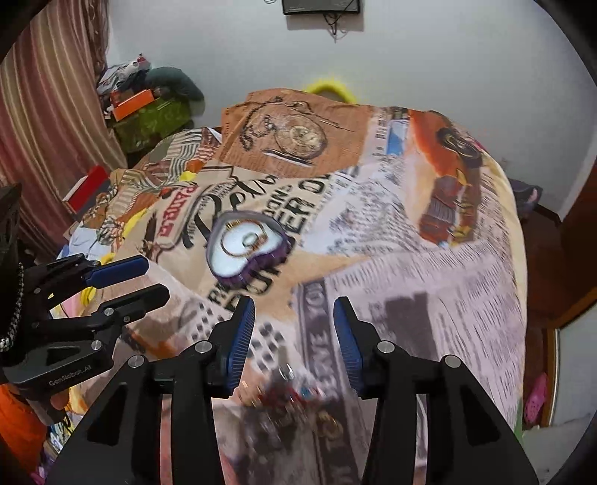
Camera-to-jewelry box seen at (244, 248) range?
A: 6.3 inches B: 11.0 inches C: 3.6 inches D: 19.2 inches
B

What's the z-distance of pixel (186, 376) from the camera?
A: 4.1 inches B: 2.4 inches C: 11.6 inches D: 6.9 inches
B

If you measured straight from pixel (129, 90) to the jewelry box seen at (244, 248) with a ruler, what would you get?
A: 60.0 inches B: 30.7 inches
A

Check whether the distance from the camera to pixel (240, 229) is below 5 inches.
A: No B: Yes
A

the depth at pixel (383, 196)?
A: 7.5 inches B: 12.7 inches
B

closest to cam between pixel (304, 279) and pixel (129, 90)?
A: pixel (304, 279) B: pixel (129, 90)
A

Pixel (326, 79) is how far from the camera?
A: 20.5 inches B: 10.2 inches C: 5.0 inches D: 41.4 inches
D

